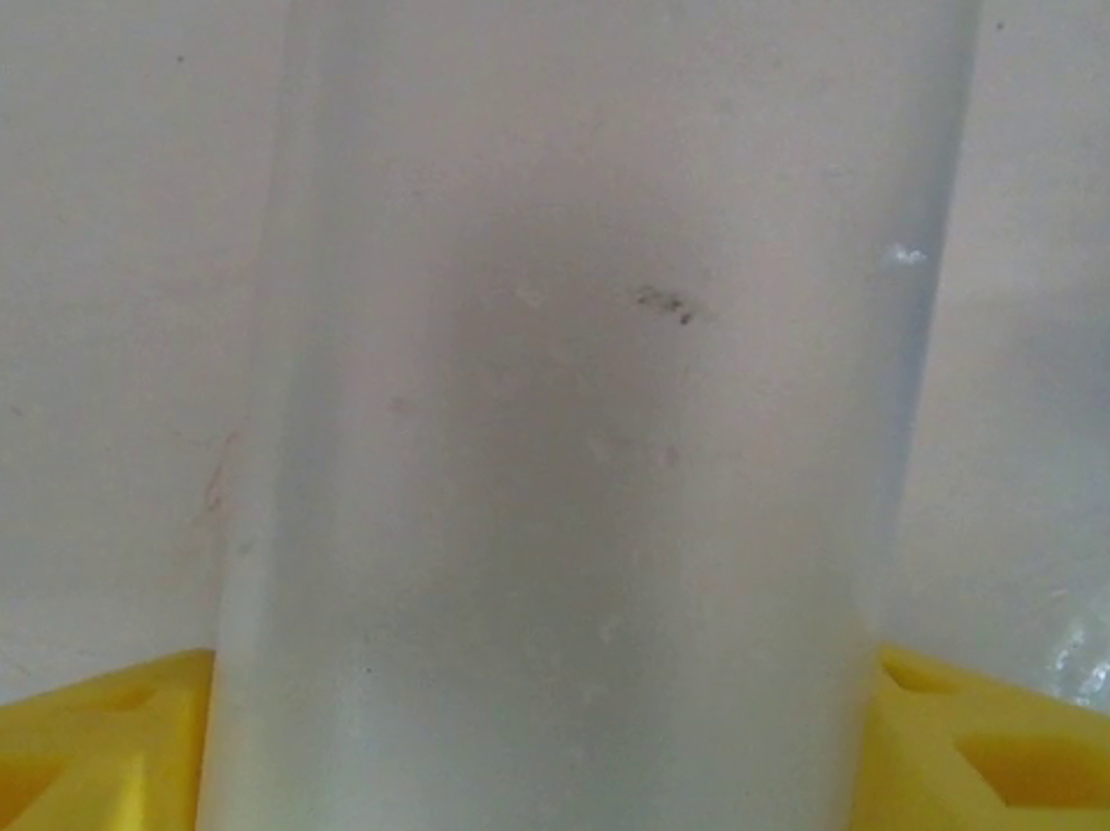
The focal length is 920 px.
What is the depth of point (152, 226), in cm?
12.0
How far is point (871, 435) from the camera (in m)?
0.119
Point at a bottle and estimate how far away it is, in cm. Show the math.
Pixel: (635, 49)
Endpoints: (256, 309), (912, 395)
Size in pixels = sqrt((912 - 256)^2 + (395 - 309)^2) = 662 px
Real size ≈ 8.7 cm
Depth = focal length * real size / size in pixels = 920 * 8.7 / 662 = 12.1 cm
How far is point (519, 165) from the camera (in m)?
0.110
